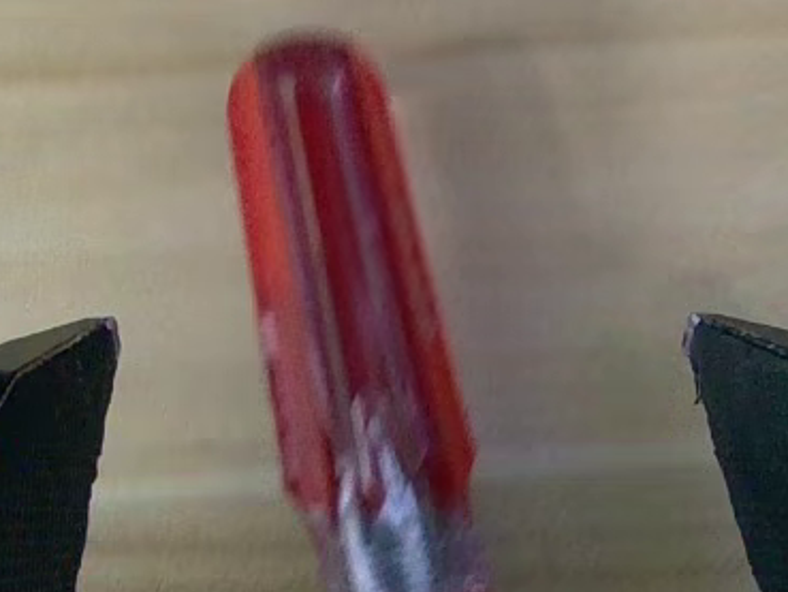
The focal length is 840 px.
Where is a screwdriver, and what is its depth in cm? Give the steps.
Position in the image: (372, 426)
Edge pixels: (275, 424), (458, 393)
Size in pixels = √((458 - 275)² + (424 - 393)²) = 186 px
Actual size ≈ 2.5 cm
Distance = focal length × actual size / size in pixels = 840 × 2.5 / 186 = 11.3 cm
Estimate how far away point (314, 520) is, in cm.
10.5
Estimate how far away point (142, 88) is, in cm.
15.5
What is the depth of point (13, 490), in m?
0.072
